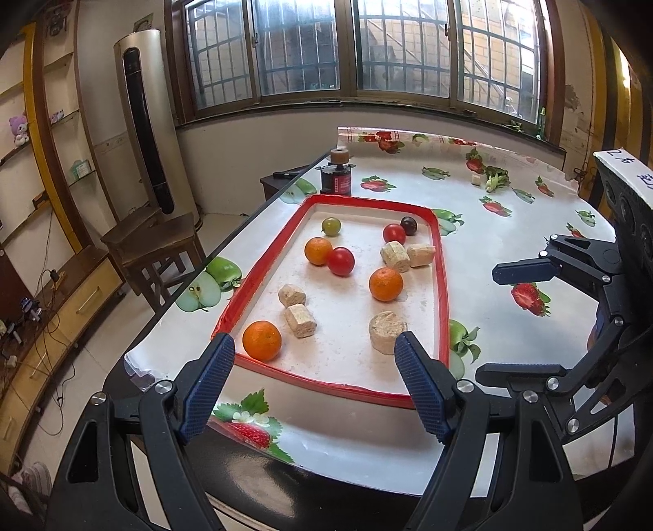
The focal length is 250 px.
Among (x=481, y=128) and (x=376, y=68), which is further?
(x=376, y=68)

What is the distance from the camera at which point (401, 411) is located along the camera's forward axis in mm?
172

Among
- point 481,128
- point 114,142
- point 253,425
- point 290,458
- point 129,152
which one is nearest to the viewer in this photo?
point 290,458

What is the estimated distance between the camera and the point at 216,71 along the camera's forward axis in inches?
56.85

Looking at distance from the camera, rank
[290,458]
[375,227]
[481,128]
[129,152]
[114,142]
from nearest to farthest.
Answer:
[290,458], [375,227], [481,128], [114,142], [129,152]

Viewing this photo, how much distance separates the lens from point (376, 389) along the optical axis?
190 millimetres

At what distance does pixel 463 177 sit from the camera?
54.7cm

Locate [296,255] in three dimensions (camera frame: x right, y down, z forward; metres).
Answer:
(-0.023, -0.017, 0.336)

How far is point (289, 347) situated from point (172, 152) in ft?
6.26

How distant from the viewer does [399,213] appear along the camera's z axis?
1.247ft

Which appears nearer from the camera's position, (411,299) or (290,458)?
(290,458)

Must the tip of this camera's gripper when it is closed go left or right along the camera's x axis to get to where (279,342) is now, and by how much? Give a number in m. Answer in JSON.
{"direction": "left", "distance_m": 0.030}

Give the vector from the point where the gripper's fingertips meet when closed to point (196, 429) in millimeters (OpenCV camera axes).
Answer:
(-39, 20, -65)

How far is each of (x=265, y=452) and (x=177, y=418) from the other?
10.5 cm

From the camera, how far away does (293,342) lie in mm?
231

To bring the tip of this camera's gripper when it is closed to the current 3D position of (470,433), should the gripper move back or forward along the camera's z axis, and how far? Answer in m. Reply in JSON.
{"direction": "back", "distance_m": 0.081}

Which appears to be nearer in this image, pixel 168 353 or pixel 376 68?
pixel 168 353

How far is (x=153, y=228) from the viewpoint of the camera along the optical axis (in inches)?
42.97

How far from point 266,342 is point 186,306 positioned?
117 millimetres

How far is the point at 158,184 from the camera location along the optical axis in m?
1.52

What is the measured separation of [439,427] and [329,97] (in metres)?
1.67

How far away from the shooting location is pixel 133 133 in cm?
123.7

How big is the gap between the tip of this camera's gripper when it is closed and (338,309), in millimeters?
132

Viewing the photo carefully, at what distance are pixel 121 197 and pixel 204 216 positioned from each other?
81.6 centimetres

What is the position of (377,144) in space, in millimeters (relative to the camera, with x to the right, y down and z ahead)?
(182, -354, 644)

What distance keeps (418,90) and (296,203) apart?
4.601 feet

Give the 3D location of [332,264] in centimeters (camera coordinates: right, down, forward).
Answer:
(2.1, -0.5, 28.6)
